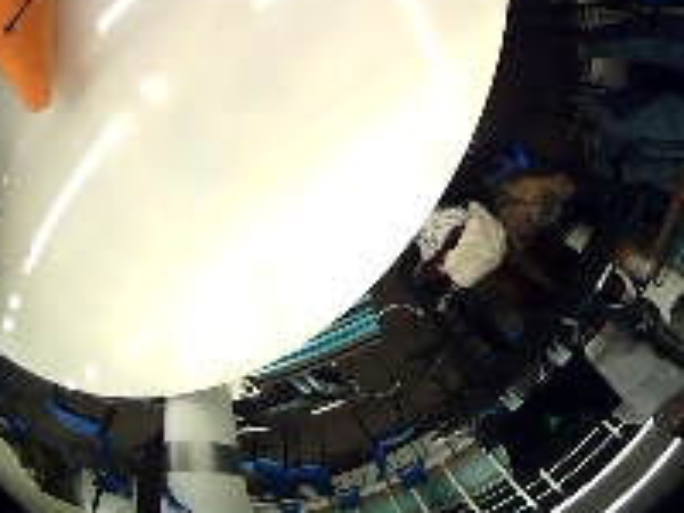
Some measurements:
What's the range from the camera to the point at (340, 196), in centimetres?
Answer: 19 cm.
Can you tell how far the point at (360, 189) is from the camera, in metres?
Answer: 0.19 m.
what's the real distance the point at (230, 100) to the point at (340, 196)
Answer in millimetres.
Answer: 104 mm.
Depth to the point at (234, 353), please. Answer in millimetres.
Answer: 267 mm.
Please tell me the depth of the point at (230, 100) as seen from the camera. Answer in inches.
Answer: 5 in.
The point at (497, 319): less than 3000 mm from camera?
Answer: Yes.
